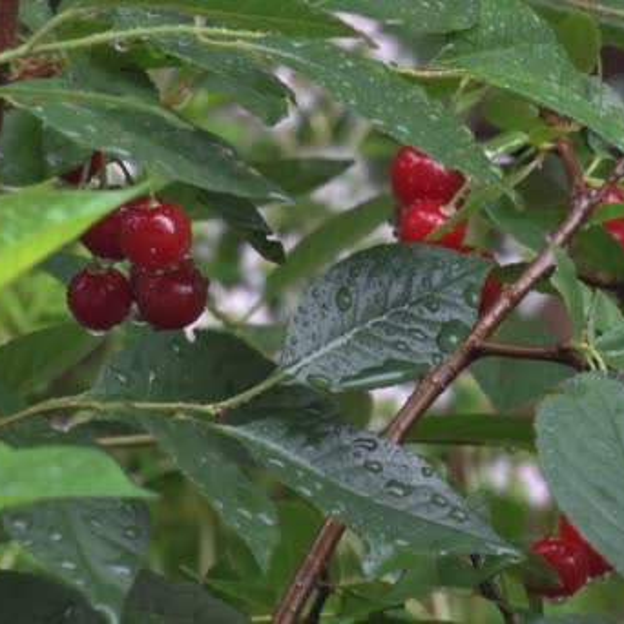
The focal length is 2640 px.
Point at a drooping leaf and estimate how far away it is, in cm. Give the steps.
Pixel: (384, 316)
Edges: (283, 362), (489, 265)
Apparent span = √((489 − 283)² + (362 − 265)²) = 228 px
Real span ≈ 4.9 cm
Distance from the camera = focal length × real span / apparent span = 2640 × 4.9 / 228 = 56.7 cm
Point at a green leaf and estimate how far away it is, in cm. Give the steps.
Pixel: (365, 480)
Edges: (219, 426), (515, 553)
Apparent span = √((515 − 219)² + (553 − 426)²) = 322 px
Real span ≈ 6.5 cm
Distance from the camera = focal length × real span / apparent span = 2640 × 6.5 / 322 = 53.3 cm
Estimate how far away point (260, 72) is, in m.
0.564
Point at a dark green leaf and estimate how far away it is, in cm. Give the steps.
Pixel: (384, 101)
Edges: (260, 39), (497, 172)
Apparent span = √((497 − 260)² + (172 − 39)²) = 272 px
Real span ≈ 5.5 cm
Distance from the camera = focal length × real span / apparent span = 2640 × 5.5 / 272 = 53.4 cm
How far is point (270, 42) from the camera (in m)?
0.532
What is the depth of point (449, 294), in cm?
57.1
